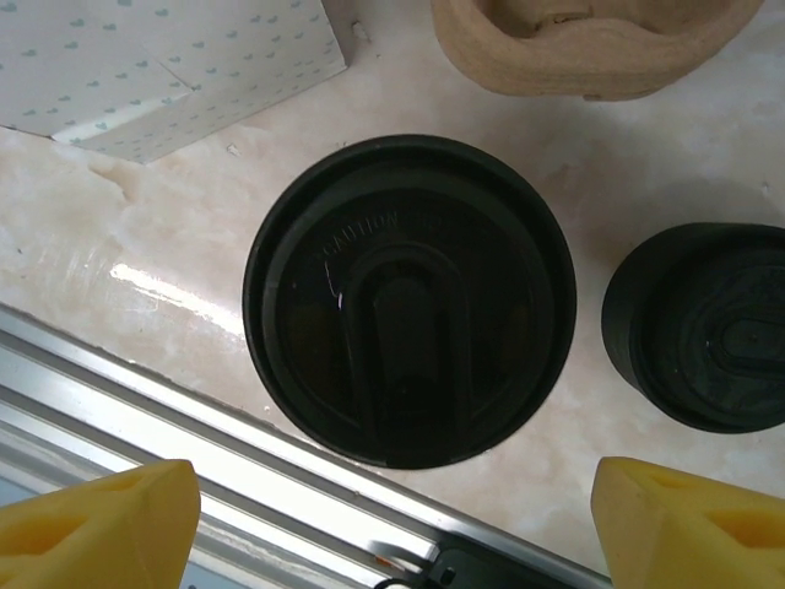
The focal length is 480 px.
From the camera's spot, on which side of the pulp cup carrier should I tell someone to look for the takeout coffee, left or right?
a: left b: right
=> a
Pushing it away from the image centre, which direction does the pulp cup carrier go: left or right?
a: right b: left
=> a
